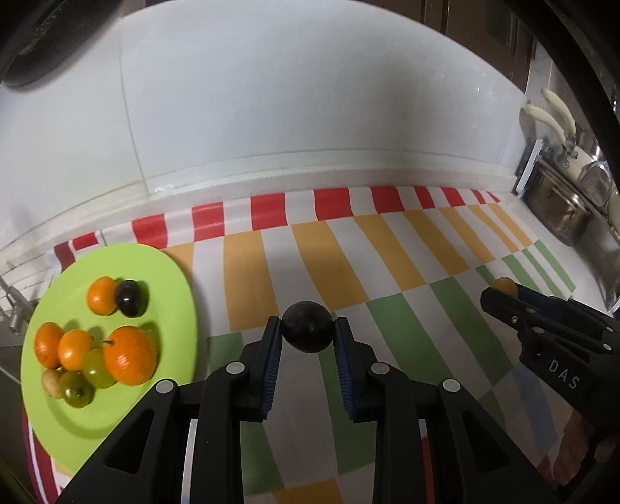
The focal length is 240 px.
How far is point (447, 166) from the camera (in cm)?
30.8
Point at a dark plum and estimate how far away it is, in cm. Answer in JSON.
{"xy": [307, 326], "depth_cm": 11.0}
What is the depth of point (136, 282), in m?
0.155
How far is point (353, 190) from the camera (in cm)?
27.4
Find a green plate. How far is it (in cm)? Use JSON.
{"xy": [170, 295], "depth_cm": 16.1}
